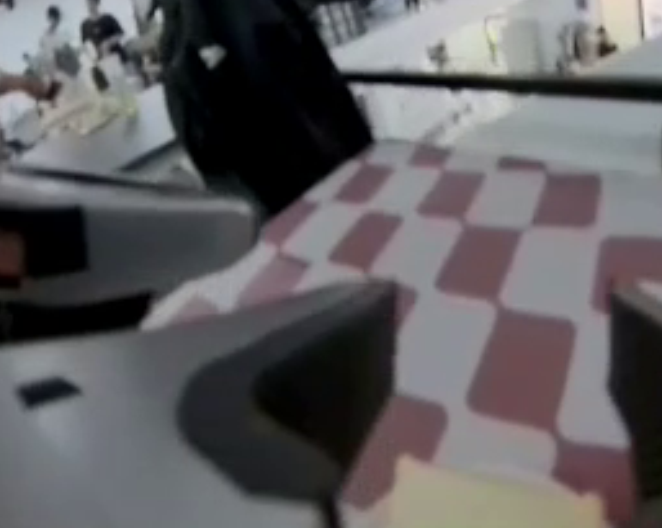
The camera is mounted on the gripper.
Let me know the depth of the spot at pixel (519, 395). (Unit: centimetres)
25.1
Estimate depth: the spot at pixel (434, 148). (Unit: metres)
0.518
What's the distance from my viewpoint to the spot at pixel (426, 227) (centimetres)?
40.8
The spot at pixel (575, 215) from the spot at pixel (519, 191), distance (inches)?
2.9
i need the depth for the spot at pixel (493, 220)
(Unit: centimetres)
36.9
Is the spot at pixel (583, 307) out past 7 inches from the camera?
yes
